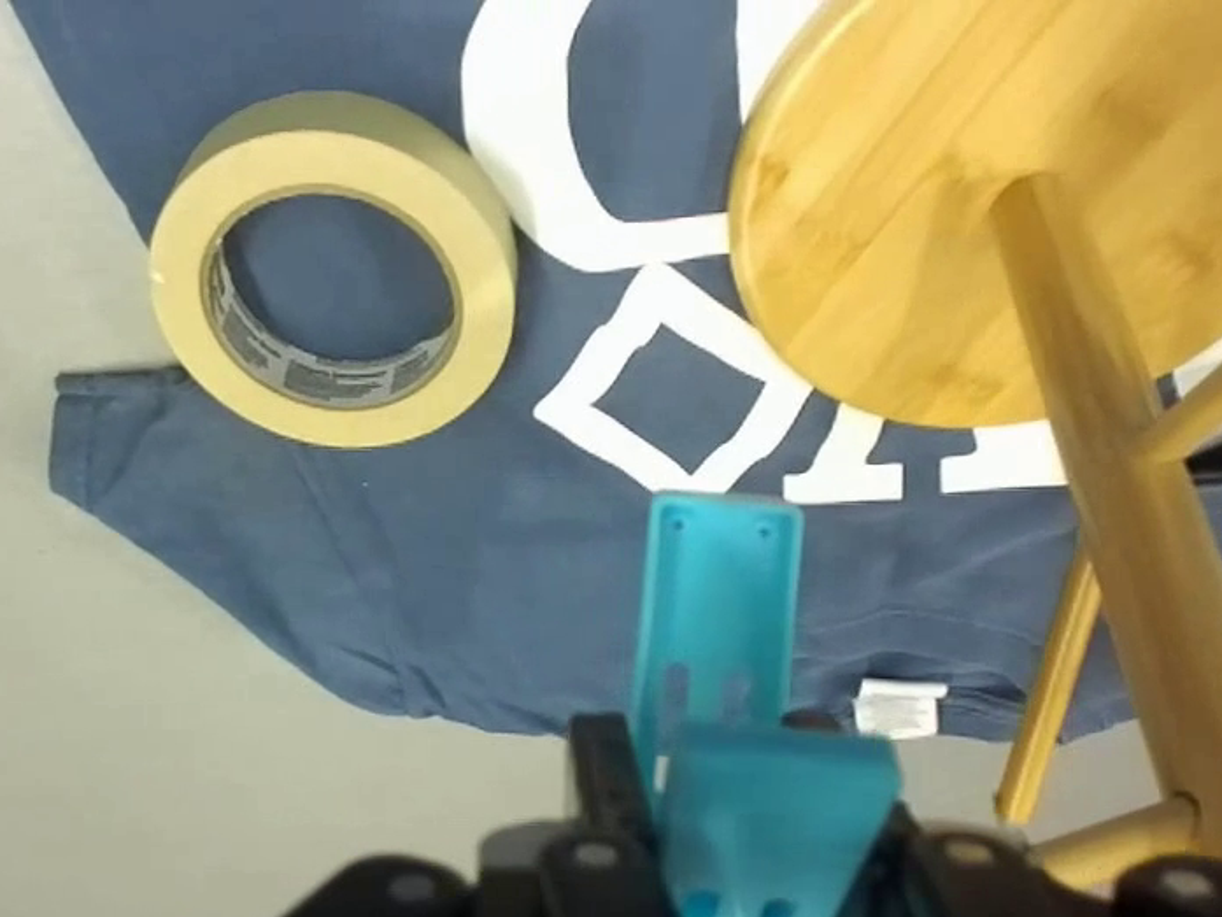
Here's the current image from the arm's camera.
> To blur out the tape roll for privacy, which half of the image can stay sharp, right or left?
right
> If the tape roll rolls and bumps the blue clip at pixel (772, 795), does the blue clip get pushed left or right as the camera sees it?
right
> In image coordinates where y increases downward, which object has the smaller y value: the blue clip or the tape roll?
the tape roll
